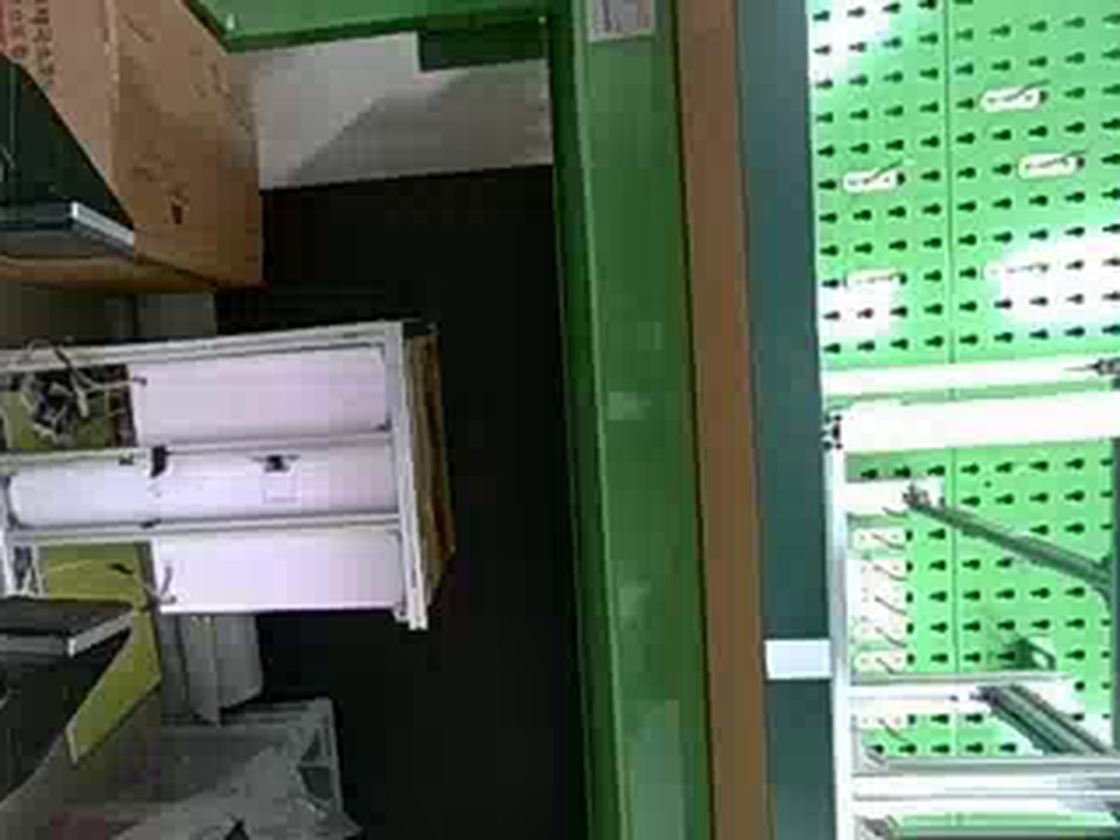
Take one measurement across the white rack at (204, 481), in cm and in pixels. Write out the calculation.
Actual size ≈ 33.0 cm
Opposite edges: (200, 340), (221, 609)
Size in the image = √((221 − 200)² + (609 − 340)²) = 270 px
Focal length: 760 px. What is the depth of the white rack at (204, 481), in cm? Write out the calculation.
Depth = focal length × actual size ÷ size in the image = 760 × 33.0 ÷ 270 = 92.9 cm
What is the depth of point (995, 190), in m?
1.120
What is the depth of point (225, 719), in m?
1.259
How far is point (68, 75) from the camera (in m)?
0.736
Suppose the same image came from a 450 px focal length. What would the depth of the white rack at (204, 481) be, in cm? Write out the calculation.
Depth = focal length × actual size ÷ size in the image = 450 × 33.0 ÷ 270 = 55.0 cm
